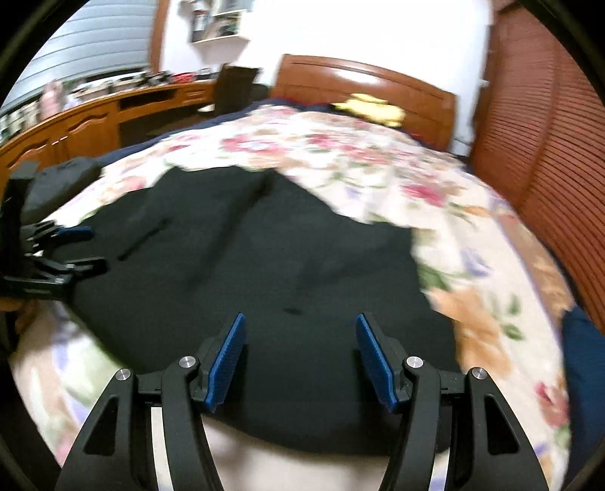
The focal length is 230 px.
How far from the camera would you say point [219, 365] is?
A) 7.2cm
B) 14.2cm
A) 7.2cm
Please report the distance between the lens and point [271, 111].
A) 113.9cm
B) 212.6cm
A) 113.9cm
What's the distance from my viewpoint to point [444, 227]?
A) 64.9cm
B) 31.4cm
B) 31.4cm
